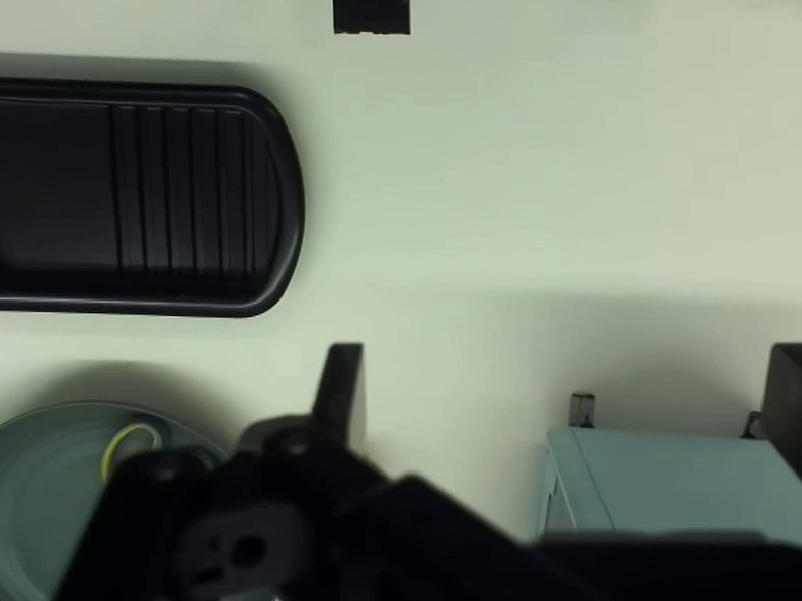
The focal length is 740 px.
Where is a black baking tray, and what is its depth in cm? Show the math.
Location: (105, 191)
Endpoints: (99, 311), (109, 83)
Span in the image = sqrt((109 - 99)^2 + (311 - 83)^2) = 228 px
True span ≈ 15.1 cm
Distance = focal length * true span / span in the image = 740 * 15.1 / 228 = 49.0 cm
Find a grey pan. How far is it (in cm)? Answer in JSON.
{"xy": [24, 487], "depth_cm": 56.1}
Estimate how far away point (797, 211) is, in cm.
51.1
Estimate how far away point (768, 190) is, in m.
0.508
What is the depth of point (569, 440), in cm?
51.0
